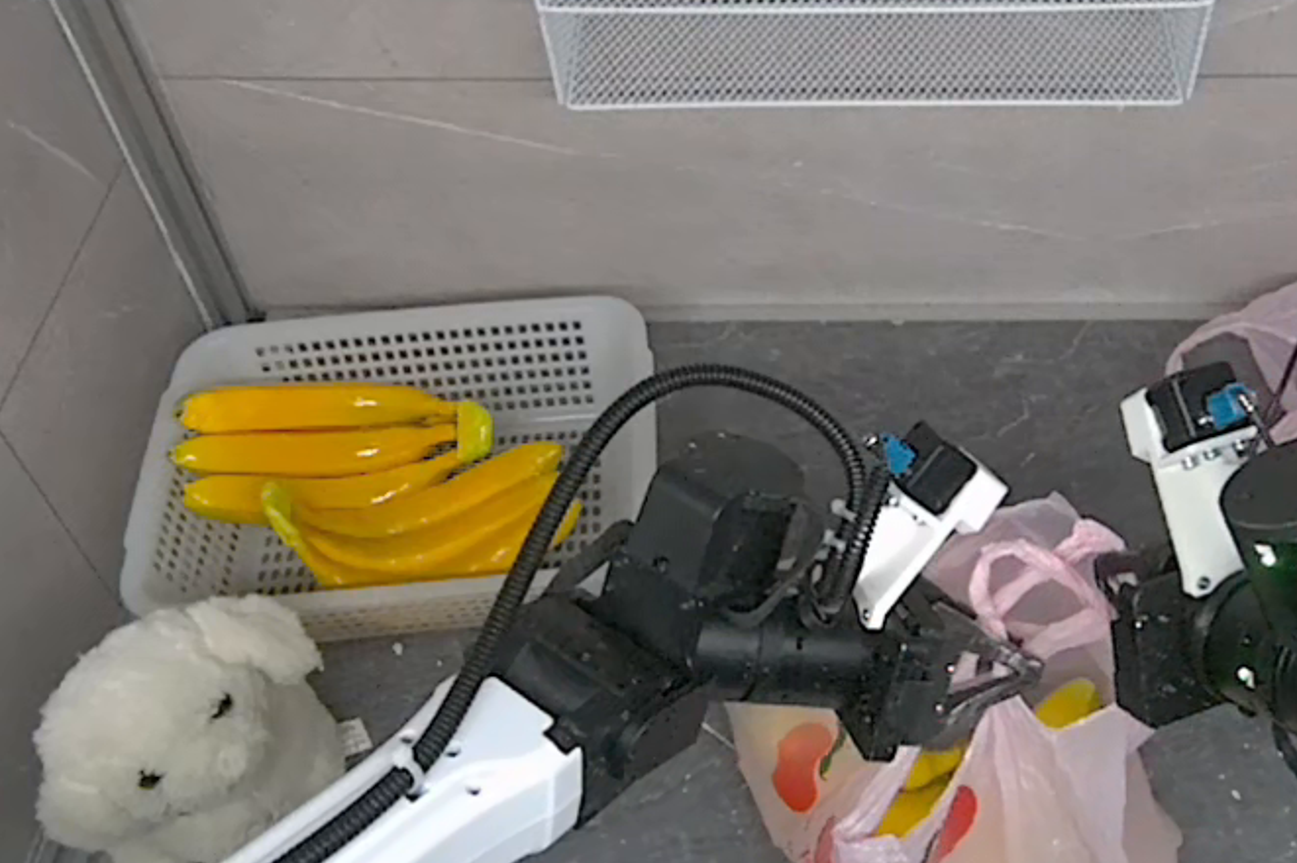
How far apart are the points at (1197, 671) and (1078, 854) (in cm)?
19.9
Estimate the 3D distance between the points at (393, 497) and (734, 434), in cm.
51.9
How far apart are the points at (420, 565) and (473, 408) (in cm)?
11.9
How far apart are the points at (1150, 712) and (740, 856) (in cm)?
40.9
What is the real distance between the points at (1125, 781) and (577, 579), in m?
0.30
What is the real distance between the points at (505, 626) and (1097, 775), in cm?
32.1
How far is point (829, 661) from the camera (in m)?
0.65
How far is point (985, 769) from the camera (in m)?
0.74
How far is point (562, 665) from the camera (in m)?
0.57
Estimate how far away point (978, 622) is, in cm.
69.5
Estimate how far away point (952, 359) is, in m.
1.21
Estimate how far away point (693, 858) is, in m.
0.92
